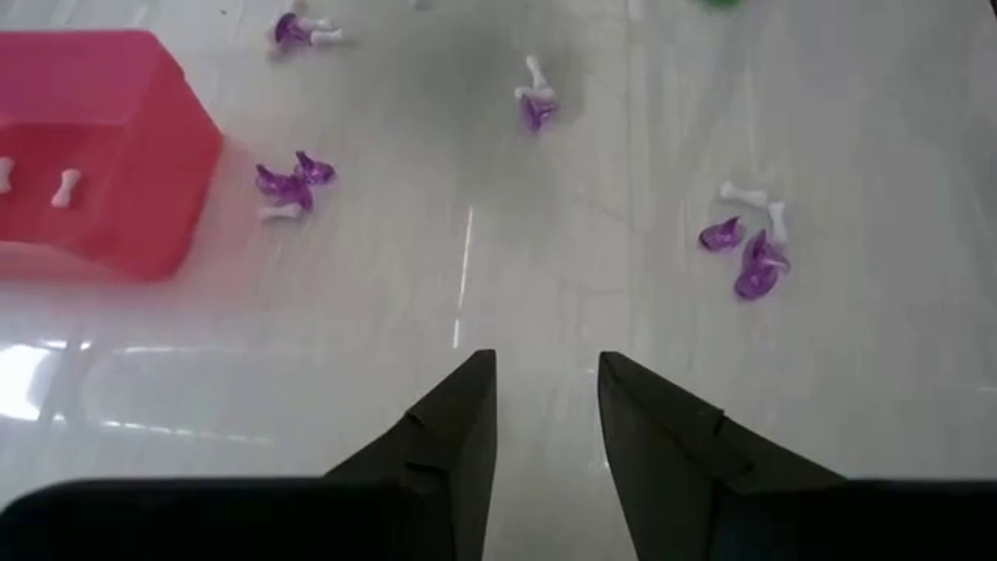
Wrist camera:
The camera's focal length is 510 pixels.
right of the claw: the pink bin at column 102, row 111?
no
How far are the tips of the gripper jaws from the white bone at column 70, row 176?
35 centimeters
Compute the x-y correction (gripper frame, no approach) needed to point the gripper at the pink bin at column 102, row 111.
27 centimeters to the left, then 5 centimeters up
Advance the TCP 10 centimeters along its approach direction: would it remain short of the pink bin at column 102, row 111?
yes
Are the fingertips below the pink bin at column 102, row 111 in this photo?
yes
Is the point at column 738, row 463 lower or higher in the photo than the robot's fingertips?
lower
